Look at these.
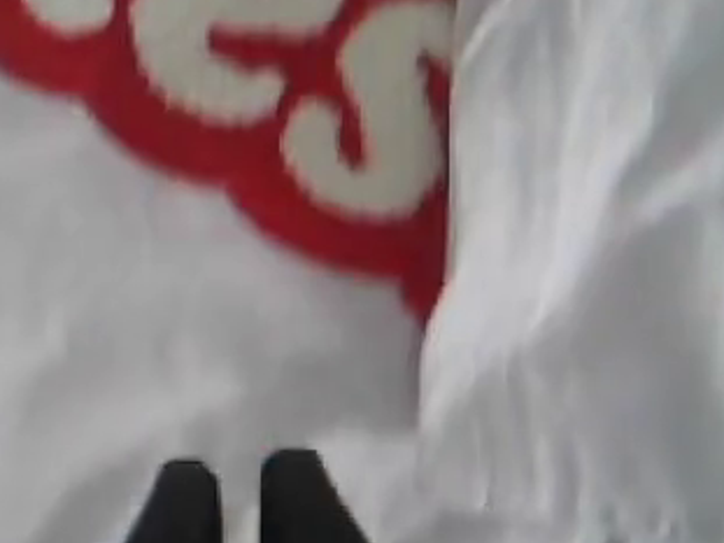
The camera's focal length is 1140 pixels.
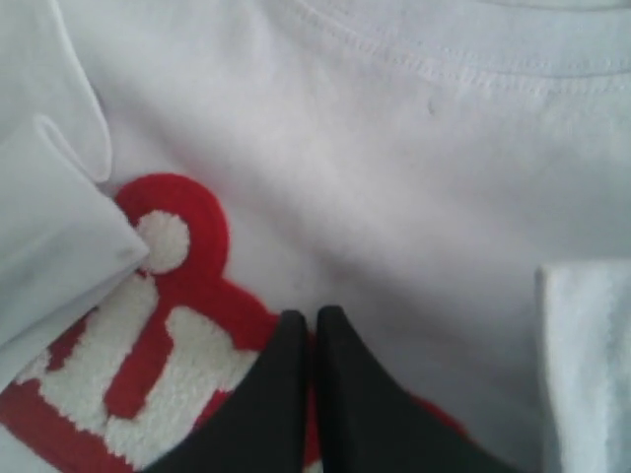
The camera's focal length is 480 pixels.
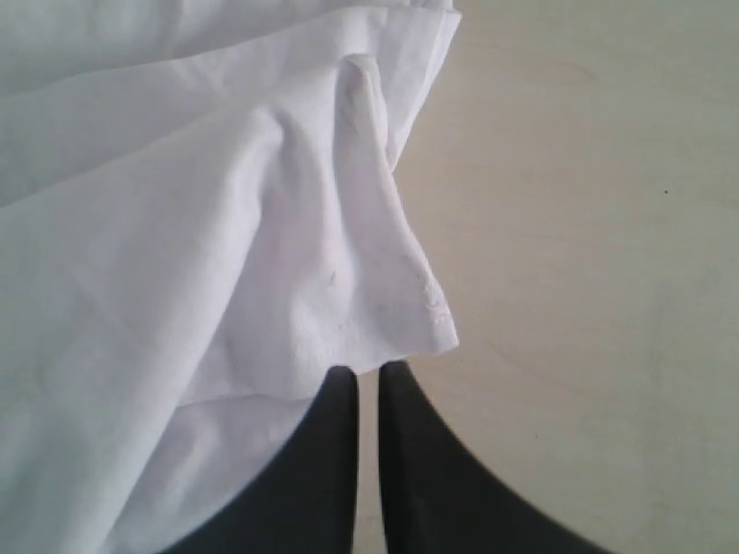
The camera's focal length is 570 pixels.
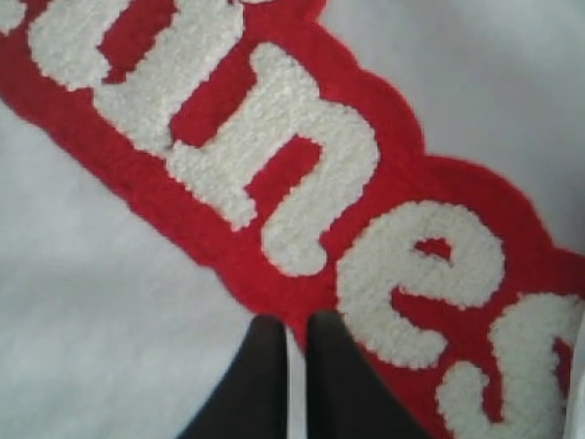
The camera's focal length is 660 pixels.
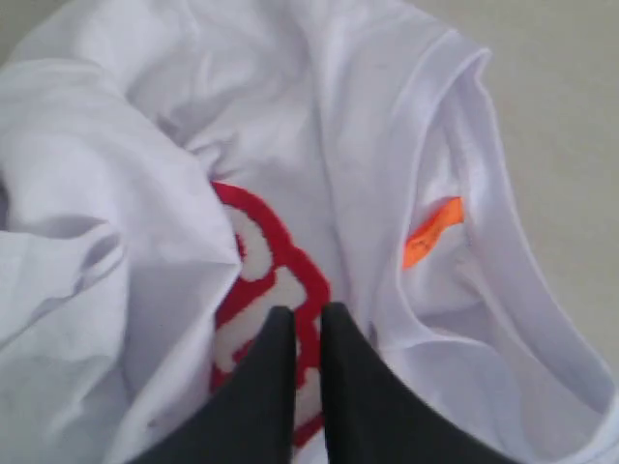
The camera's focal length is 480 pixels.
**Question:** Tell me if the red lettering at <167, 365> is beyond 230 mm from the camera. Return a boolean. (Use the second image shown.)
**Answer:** false

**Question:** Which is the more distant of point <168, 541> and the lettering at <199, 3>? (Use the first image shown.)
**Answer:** lettering at <199, 3>

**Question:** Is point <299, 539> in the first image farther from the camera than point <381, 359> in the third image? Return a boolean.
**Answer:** false

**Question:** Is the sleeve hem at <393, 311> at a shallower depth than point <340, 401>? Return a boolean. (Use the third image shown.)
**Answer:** false

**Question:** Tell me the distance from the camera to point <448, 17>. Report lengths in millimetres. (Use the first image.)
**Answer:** 225

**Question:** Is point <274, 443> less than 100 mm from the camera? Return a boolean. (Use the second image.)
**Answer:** true

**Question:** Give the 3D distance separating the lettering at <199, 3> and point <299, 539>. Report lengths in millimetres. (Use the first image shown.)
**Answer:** 145

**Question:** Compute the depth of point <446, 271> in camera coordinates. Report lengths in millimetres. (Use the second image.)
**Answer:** 114

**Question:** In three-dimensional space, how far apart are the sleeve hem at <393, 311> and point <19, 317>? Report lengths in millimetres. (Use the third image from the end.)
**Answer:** 135

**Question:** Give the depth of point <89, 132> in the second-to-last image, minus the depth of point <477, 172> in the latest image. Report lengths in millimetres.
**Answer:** -77

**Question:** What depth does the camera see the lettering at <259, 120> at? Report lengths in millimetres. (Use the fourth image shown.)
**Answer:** 170

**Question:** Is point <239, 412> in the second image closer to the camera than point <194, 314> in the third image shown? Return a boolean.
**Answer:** true

